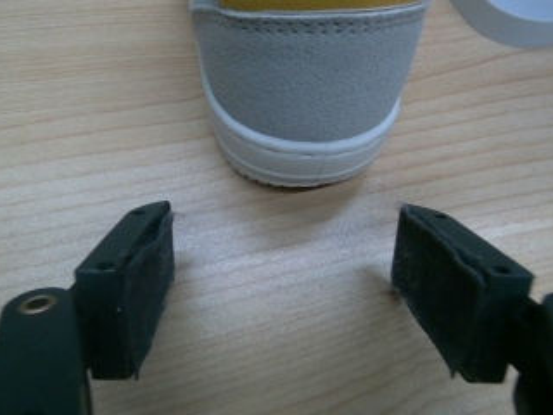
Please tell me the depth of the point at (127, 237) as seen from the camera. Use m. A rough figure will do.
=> 0.07 m
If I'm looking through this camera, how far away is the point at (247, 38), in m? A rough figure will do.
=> 0.08 m
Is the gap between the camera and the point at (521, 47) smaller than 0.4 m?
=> yes
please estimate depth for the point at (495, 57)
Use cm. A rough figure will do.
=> 16 cm
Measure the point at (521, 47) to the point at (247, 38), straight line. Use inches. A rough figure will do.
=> 6 in
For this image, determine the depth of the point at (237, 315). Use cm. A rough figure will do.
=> 10 cm
